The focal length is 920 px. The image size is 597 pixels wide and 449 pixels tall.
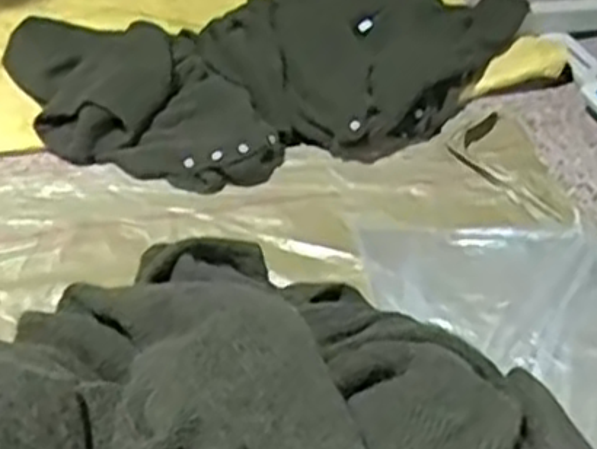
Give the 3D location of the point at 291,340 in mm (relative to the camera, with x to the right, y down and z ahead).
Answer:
(-6, 107, 847)

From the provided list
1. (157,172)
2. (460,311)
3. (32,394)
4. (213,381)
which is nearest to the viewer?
(32,394)

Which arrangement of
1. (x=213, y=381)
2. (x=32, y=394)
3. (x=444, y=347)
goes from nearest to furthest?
(x=32, y=394)
(x=213, y=381)
(x=444, y=347)

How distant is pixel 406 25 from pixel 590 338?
0.63 metres

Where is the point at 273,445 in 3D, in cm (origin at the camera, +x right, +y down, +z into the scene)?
(-2.1, 18.5, 76.9)

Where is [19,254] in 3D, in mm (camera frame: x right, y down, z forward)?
(-380, 41, 1248)

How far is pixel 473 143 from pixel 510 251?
0.24m

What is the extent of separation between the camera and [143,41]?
1.52 m

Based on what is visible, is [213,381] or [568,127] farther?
[568,127]

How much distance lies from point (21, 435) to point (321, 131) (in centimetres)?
84.4

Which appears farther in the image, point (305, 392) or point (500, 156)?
point (500, 156)

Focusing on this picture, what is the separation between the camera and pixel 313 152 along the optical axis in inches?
56.30

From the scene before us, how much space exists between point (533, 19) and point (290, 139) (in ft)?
1.69

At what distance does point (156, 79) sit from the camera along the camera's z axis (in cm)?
143.9

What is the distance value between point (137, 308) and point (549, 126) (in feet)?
2.72

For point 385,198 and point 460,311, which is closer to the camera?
point 460,311

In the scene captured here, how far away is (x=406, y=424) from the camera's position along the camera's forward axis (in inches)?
31.45

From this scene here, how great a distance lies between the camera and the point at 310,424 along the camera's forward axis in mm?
784

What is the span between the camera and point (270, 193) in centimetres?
133.6

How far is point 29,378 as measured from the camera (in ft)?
2.33

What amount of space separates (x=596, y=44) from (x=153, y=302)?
1026 mm

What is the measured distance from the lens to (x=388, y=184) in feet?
4.60

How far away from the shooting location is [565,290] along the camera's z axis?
1.22 m
